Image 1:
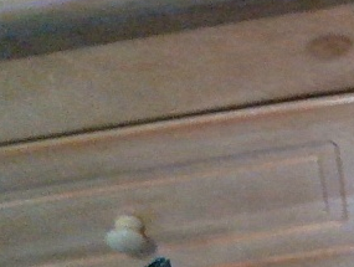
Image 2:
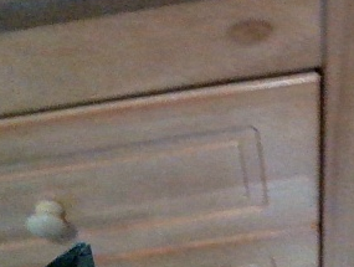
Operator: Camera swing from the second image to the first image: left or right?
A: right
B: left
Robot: B
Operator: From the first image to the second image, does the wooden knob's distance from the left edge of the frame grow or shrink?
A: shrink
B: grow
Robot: A
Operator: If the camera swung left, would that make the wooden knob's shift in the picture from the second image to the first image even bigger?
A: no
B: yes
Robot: B
